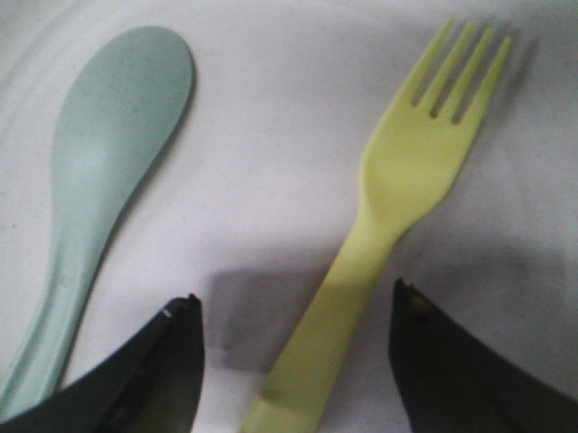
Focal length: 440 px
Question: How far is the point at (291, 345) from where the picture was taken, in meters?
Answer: 0.125 m

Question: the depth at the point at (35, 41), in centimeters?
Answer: 14.0 cm

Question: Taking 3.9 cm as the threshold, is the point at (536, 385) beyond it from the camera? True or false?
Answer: true

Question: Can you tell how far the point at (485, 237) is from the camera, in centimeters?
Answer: 12.8 cm

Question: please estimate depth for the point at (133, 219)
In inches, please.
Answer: 5.6 in

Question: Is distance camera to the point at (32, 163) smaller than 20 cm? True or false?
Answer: true

